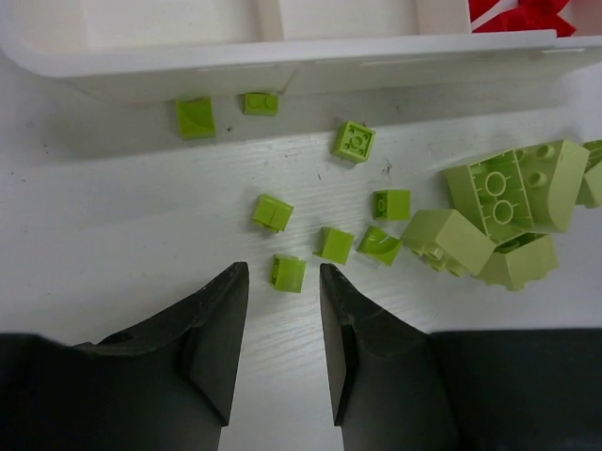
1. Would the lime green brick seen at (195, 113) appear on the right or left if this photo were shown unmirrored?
left
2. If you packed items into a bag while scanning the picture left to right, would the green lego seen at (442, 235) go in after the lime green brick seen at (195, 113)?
yes
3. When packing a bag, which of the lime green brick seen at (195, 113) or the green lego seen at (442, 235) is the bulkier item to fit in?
the green lego
